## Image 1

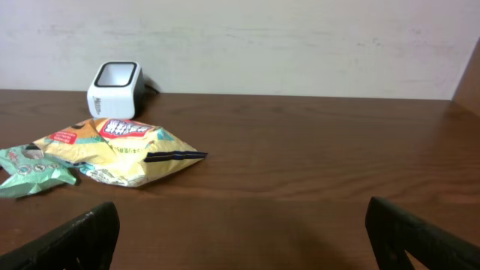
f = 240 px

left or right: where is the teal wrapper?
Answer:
Left.
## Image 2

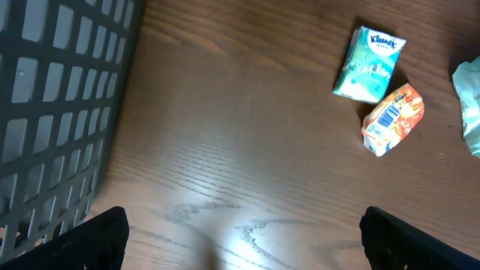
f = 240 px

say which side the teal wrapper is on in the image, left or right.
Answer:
Right.
